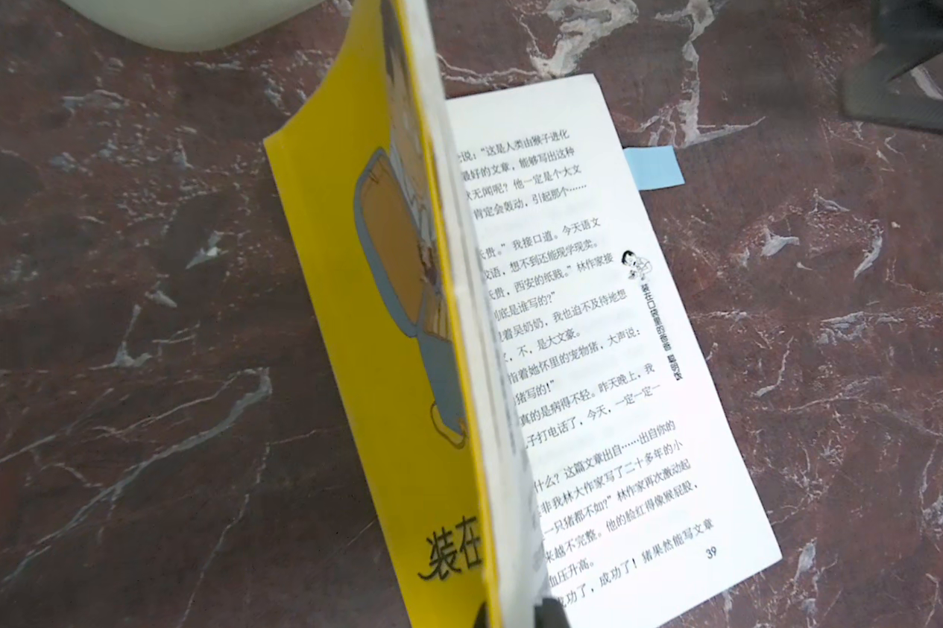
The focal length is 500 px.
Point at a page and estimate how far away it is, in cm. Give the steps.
Location: (650, 509)
Edges: (480, 95), (681, 611)
Apparent size = √((681 - 480)² + (611 - 95)²) = 554 px
Real size ≈ 22.5 cm
Depth = focal length · real size / apparent size = 500 · 22.5 / 554 = 20.3 cm
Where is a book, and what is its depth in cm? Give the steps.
Location: (555, 471)
Edges: (334, 375), (660, 248)
Apparent size = √((660 - 334)² + (375 - 248)²) = 350 px
Real size ≈ 15.2 cm
Depth = focal length · real size / apparent size = 500 · 15.2 / 350 = 21.7 cm
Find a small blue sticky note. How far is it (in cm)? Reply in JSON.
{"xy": [650, 161], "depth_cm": 24.5}
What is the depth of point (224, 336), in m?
0.182
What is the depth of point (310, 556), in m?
0.177
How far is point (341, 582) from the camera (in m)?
0.178
